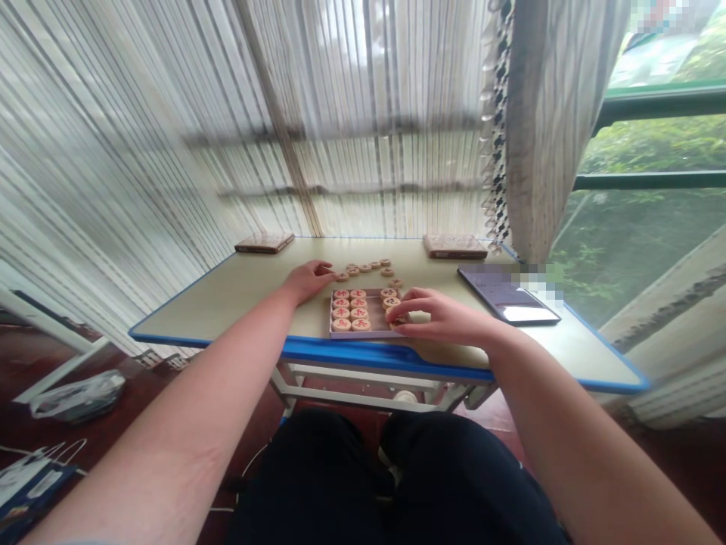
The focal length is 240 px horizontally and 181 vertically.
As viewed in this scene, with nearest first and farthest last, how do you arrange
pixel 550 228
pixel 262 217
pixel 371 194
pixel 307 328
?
pixel 307 328
pixel 550 228
pixel 371 194
pixel 262 217

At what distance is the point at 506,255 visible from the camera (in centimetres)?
55.1

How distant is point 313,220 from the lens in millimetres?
628

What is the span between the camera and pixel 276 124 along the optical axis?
0.436 metres

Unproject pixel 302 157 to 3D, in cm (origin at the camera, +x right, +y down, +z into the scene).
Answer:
(-13.3, -33.1, 49.4)

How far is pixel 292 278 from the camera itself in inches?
14.84

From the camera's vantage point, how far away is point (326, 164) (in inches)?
18.92

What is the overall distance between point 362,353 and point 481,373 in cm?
14.2

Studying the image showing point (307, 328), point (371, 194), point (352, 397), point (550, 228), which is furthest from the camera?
point (352, 397)

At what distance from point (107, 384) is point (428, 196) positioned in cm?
159.7

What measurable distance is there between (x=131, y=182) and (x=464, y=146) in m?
0.701

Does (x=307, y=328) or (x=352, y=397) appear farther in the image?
(x=352, y=397)

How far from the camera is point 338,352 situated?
0.313 metres

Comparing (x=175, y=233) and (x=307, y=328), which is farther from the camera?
(x=175, y=233)

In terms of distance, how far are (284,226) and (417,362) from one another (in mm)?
554

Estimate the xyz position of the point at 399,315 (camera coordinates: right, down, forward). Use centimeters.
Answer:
(4.7, 7.5, 32.7)

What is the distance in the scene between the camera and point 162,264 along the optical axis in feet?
2.077

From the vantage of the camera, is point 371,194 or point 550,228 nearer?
point 550,228

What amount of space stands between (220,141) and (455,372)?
683 millimetres

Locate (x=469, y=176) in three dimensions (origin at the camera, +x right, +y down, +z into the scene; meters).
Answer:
(0.214, -0.264, 0.514)

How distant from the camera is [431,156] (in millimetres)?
475

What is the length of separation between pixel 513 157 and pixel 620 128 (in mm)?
3706

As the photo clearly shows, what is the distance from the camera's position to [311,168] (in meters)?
0.517
